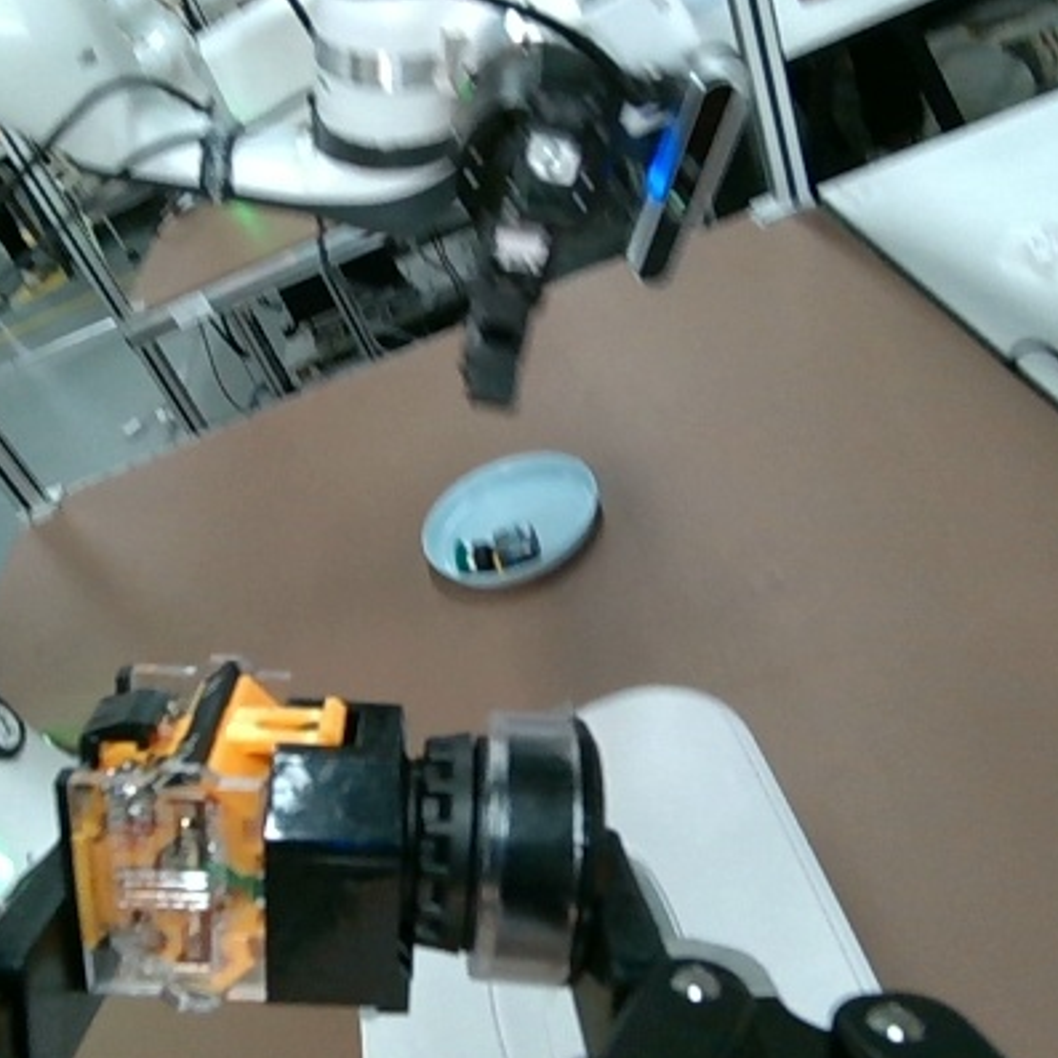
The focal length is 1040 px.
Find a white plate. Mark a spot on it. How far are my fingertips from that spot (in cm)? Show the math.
Where the fingertips would meet: pixel (351, 875), depth ≈ 16.4 cm
White plate: pixel (539, 489), depth ≈ 106.8 cm
Ahead = object depth - fingertip depth = 106.8 - 16.4 = 90.4 cm
Right of the fingertips ≈ 13.5 cm
Down from the fingertips ≈ -7.1 cm
Distance = √(ahead² + right² + down²) = √(90.4² + 13.5² + (-7.1)²) = 91.7 cm
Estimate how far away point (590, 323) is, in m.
1.316
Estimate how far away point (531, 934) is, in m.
0.128
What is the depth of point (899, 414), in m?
0.954
